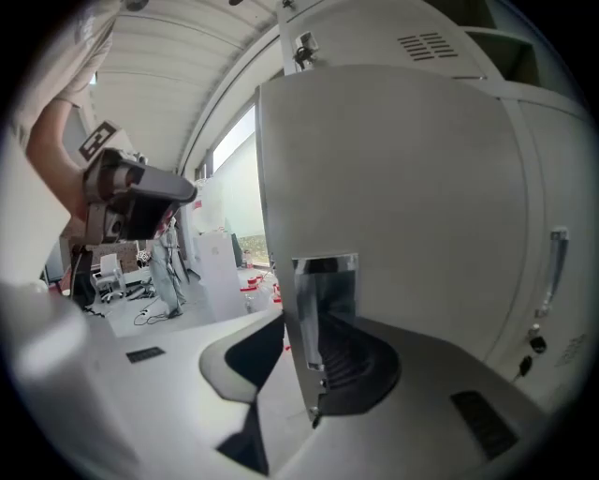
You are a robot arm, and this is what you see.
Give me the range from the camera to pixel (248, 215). 1.63 m
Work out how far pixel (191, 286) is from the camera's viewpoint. 2.08 m
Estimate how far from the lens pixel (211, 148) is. 2.16 m
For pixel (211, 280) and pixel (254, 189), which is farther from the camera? pixel (254, 189)
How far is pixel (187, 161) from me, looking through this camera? 2.32 m
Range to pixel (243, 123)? 1.51 m
